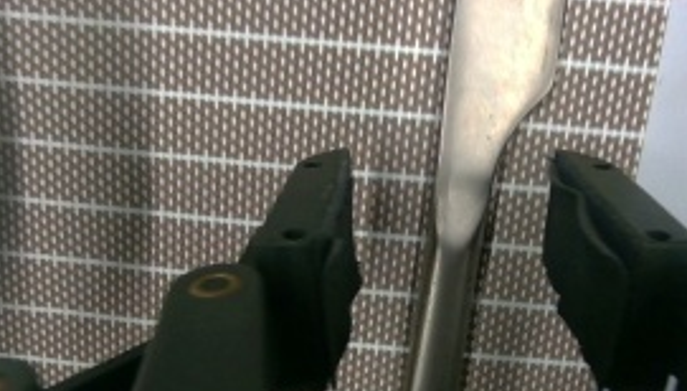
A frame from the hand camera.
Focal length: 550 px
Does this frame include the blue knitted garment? No
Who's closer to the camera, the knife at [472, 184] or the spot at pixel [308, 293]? spot at pixel [308, 293]
